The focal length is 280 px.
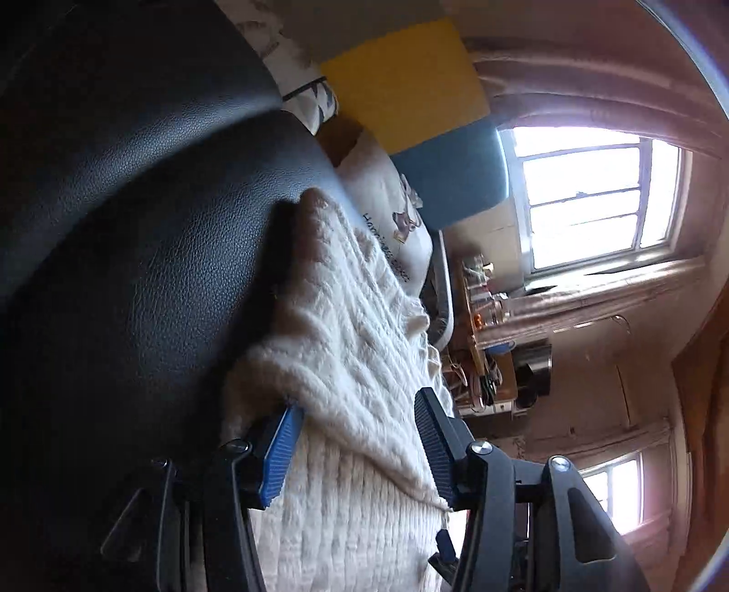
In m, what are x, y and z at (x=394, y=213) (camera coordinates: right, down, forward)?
(0.097, -0.286, 0.726)

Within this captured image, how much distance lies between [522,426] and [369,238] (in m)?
2.99

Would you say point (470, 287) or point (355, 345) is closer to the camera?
point (355, 345)

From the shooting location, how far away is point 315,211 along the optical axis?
162 mm

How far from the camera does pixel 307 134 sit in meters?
0.23

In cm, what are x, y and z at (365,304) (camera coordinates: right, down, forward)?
(0.4, -0.9, 19.4)

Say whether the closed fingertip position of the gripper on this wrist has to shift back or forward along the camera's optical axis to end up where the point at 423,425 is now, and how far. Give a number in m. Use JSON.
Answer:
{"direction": "back", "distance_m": 0.027}

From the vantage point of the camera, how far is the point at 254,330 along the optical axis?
132mm

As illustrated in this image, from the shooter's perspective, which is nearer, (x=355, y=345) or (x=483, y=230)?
(x=355, y=345)

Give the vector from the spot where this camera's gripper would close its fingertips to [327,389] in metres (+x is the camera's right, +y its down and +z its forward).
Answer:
(-0.013, -0.004, -0.012)

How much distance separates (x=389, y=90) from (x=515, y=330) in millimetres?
1517

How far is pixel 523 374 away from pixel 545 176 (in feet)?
6.17

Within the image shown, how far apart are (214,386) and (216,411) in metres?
0.01

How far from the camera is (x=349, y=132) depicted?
699 mm

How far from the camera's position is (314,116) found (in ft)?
1.55

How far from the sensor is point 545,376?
7.213 ft

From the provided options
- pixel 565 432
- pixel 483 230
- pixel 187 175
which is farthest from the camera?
pixel 565 432

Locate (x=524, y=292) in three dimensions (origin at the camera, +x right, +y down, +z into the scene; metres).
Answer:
(1.051, -0.166, 1.553)

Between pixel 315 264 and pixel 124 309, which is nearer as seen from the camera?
pixel 124 309

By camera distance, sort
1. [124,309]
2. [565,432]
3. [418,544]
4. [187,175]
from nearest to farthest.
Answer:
[124,309], [187,175], [418,544], [565,432]

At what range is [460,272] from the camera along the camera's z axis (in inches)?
52.52

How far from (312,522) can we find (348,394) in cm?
7.2

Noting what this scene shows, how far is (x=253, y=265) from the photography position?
141 millimetres

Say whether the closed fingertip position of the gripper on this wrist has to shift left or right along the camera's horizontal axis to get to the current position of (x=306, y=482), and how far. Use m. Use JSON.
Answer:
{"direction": "left", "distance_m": 0.025}

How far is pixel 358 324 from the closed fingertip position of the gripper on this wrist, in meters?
0.06

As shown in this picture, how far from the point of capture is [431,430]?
0.303 ft

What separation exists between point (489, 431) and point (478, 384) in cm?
124.7
